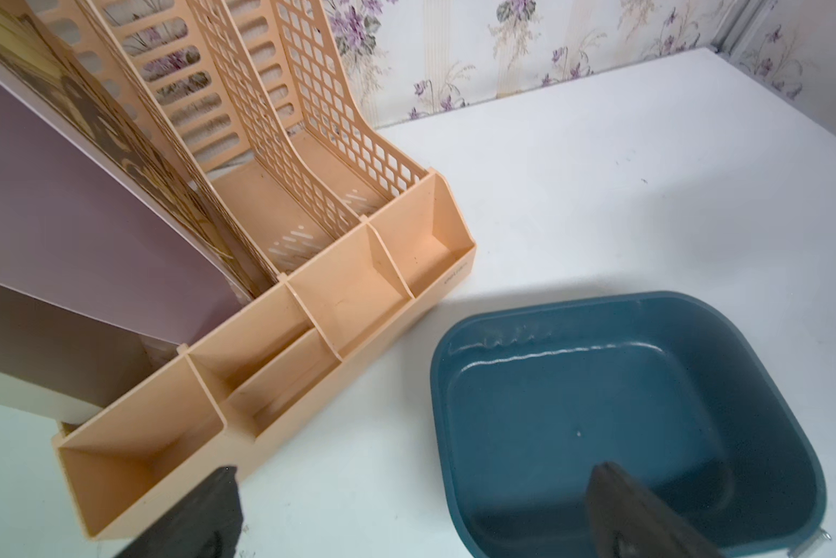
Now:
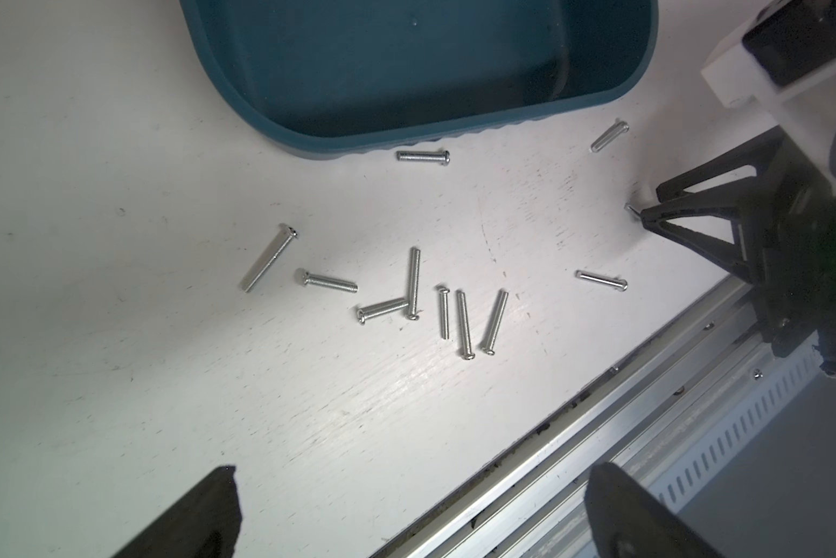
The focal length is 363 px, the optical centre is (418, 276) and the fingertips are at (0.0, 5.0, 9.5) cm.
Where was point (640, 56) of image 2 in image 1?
[812, 488]
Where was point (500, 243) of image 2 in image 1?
out of view
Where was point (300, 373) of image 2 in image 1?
out of view
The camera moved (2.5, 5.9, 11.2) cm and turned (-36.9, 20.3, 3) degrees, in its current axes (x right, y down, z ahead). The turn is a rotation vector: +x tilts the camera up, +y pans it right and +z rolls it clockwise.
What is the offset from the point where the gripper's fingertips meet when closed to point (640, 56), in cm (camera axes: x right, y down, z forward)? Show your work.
Match in image 1: (812, 488)
Lens distortion: small, but non-square pixels can throw off triangulation
Estimated depth ≈ 21.1 cm
Right of the camera ≈ 12.9 cm
Down from the camera ≈ -11.9 cm
Offset = (right, down, depth) − fingertips = (12.9, -11.9, 21.1) − (0.0, 5.0, 9.5) = (12.9, -16.9, 11.6) cm
Between the fingers? no
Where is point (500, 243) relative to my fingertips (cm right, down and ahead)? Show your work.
Match in image 1: out of view, so can't triangulate
Estimated depth ≈ 25.7 cm
Right of the camera = (x − centre x) × depth ÷ focal length = (500 − 418) × 25.7 ÷ 363 = 5.8 cm
Down from the camera = (y − centre y) × depth ÷ focal length = (243 − 276) × 25.7 ÷ 363 = -2.3 cm
Offset = (right, down, depth) − fingertips = (5.8, -2.3, 25.7) − (0.0, 5.0, 9.5) = (5.8, -7.3, 16.2) cm
Between the fingers? no
